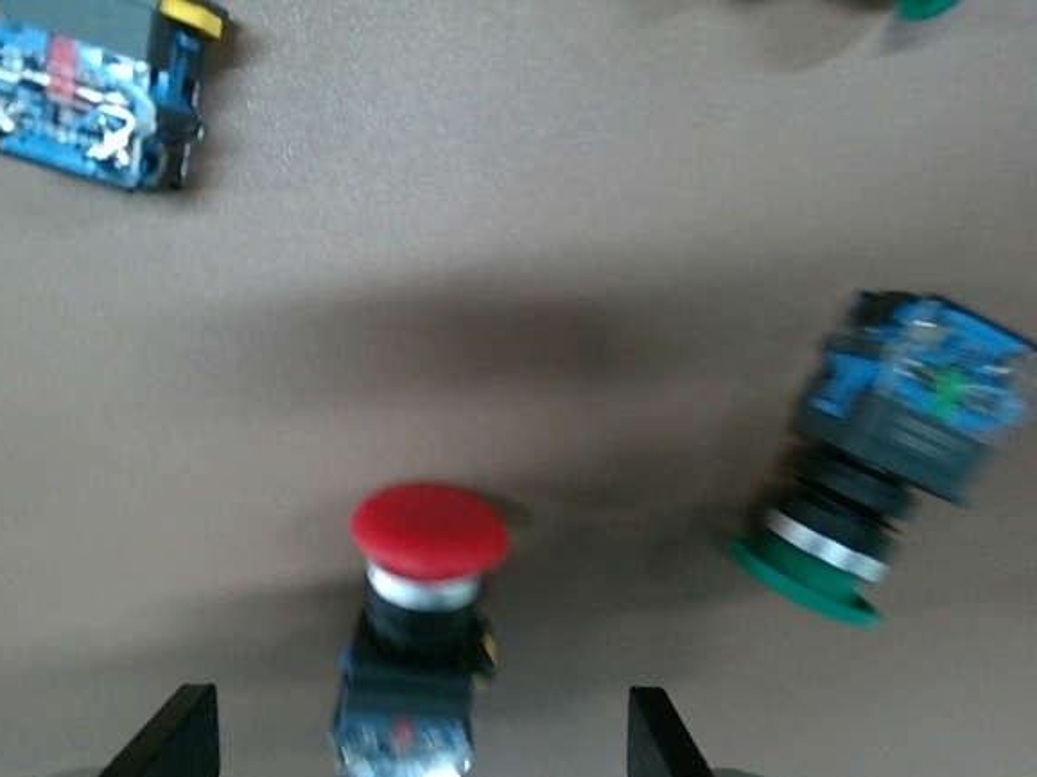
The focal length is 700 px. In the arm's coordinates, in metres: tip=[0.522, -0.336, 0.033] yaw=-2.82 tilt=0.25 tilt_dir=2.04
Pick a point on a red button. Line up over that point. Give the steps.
Red button: pixel (429, 533)
Spot straight below the gripper: (425, 669)
Gap right in the image ≈ 0.002 m
Gap up in the image ≈ 0.035 m
Image right, in the arm's axes = (cos(yaw), sin(yaw)) = (cos(-2.82), sin(-2.82)) = (-0.949, -0.316)
Image up, in the arm's axes = (-sin(yaw), cos(yaw)) = (0.316, -0.949)
Move = gap right × image right + gap up × image up = 0.002 × (-0.949, -0.316) + 0.035 × (0.316, -0.949) = (0.009, -0.034) m
Goal = tip + move = (0.522, -0.336) + (0.009, -0.034) = (0.531, -0.370) m
Length of the move = √(0.009² + (-0.034)²) = 0.035 m
Lined up already (within 0.02 m)? 0.035 ≥ 0.02, so no
